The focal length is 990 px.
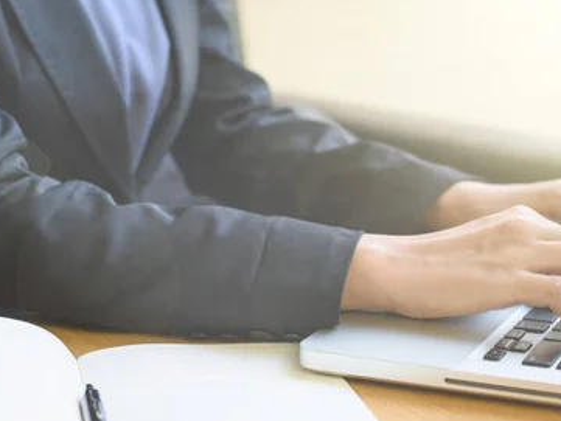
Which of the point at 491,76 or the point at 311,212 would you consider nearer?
the point at 311,212

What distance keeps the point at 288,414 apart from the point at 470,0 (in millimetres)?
778

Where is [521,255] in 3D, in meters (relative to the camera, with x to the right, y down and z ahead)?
(0.15, 0.03, 0.61)

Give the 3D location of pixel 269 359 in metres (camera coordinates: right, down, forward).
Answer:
(-0.01, 0.09, 0.60)

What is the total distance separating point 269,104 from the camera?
101cm

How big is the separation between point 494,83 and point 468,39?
0.20ft

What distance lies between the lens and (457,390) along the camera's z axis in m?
0.54

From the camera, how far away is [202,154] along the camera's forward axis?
1.01 meters

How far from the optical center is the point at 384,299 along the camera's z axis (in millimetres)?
629

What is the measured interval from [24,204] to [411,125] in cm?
57

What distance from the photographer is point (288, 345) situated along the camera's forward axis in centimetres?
62

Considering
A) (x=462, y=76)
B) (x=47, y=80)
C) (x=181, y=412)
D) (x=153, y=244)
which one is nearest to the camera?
(x=181, y=412)

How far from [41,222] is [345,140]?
1.12 ft

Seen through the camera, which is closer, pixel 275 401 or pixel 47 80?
pixel 275 401

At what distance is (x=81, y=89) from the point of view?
32.1 inches

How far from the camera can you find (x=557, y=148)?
117 cm

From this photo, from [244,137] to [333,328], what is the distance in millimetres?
408

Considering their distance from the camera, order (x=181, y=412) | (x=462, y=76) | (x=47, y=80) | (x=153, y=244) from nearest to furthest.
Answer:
(x=181, y=412) < (x=153, y=244) < (x=47, y=80) < (x=462, y=76)

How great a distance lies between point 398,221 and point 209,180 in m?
0.24

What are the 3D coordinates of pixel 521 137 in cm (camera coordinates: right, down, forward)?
(29, -9, 117)

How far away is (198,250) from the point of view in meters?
0.66

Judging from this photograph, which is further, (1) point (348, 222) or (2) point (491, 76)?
(2) point (491, 76)

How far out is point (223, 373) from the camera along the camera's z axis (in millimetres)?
576
